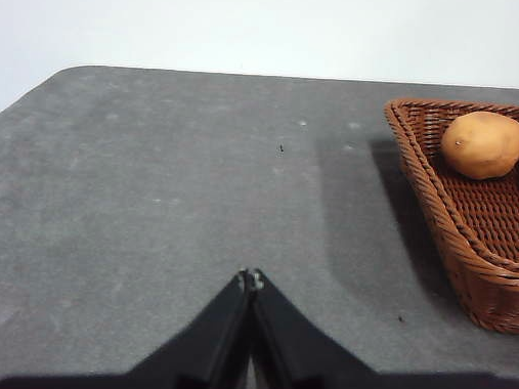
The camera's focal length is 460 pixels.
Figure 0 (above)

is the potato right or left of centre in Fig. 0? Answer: right
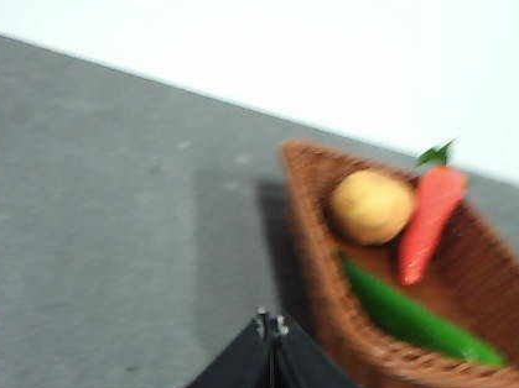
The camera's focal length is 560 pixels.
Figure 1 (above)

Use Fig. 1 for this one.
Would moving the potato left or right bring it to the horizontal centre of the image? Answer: left
